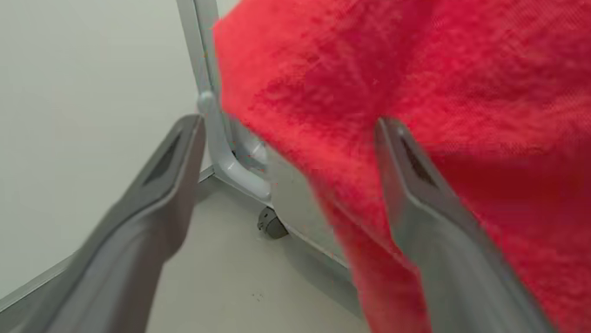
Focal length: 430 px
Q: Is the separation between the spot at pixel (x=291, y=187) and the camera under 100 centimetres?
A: Yep.
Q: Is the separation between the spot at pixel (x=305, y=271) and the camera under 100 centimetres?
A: Yep.
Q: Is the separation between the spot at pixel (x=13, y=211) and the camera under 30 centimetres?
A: Nope.
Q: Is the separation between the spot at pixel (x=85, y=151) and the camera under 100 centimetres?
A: Yep.
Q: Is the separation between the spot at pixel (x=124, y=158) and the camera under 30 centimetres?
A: Nope.
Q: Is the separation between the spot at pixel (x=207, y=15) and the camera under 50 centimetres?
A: Nope.
